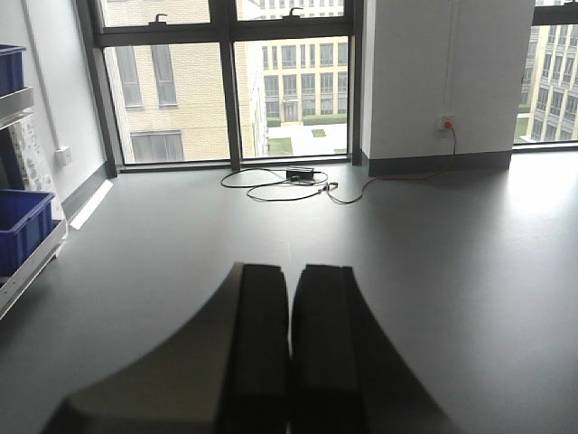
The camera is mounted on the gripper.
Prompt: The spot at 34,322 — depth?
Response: 159 centimetres

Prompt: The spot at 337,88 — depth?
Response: 287 centimetres

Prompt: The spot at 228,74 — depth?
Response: 276 centimetres

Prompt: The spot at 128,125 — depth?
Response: 291 centimetres

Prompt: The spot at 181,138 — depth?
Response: 296 centimetres

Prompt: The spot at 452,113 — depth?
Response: 266 centimetres

